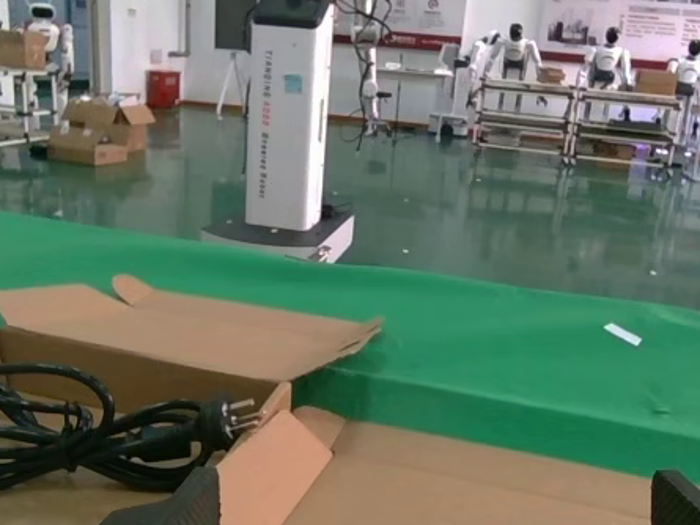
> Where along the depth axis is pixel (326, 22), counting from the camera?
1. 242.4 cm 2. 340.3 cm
1.
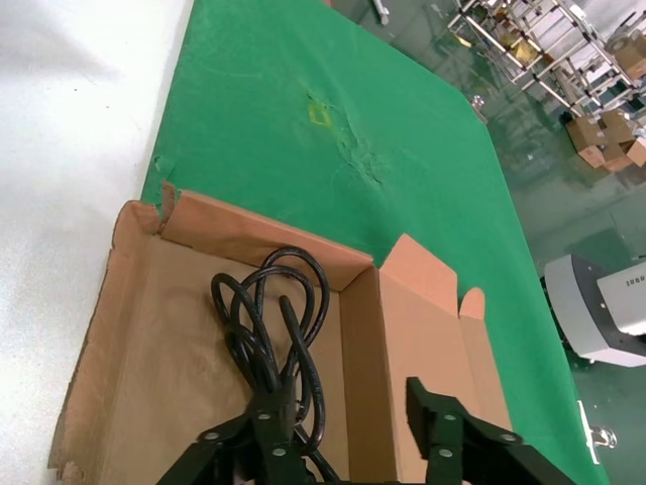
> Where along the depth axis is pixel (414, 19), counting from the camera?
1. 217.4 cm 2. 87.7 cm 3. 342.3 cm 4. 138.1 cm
3.
